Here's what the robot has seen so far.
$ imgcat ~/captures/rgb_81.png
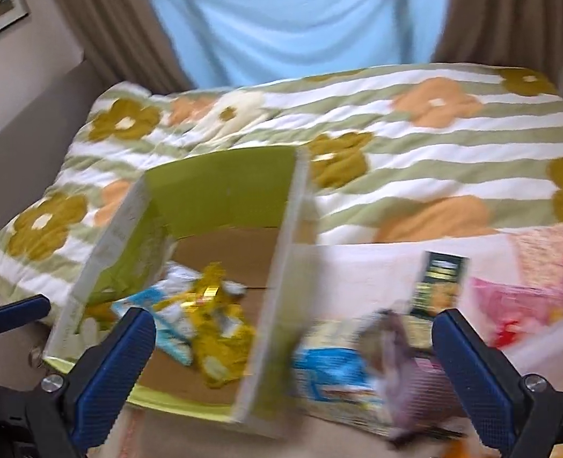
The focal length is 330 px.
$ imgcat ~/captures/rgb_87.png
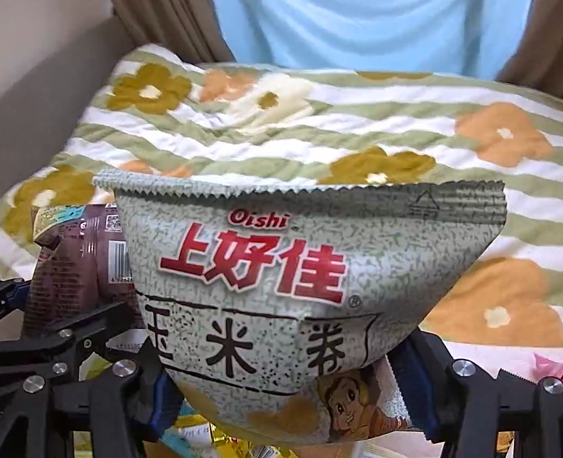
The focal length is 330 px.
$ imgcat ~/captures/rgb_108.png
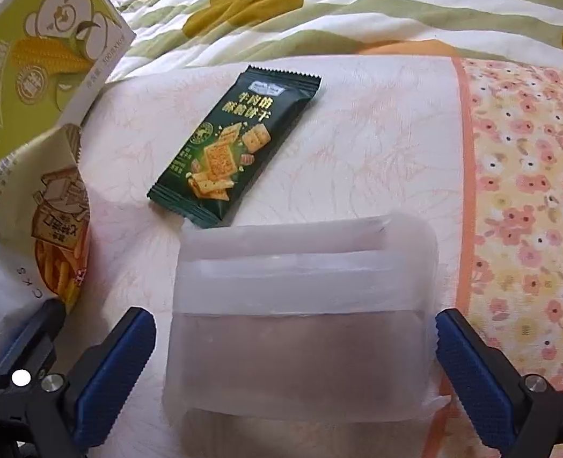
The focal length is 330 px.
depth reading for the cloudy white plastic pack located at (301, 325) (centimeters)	9.3
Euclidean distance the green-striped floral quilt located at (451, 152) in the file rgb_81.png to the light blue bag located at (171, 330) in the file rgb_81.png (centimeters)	73.1
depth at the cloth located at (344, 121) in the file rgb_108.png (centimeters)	15.0
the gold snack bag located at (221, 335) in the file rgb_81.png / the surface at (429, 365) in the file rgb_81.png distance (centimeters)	19.2
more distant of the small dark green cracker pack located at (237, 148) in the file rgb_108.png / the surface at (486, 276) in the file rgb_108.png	small dark green cracker pack located at (237, 148) in the file rgb_108.png
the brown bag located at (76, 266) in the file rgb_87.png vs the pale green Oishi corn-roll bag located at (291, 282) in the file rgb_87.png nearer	pale green Oishi corn-roll bag
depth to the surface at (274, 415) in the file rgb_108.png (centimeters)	9.3
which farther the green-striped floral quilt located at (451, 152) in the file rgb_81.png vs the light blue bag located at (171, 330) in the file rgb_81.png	green-striped floral quilt
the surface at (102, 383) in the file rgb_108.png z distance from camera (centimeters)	6.9
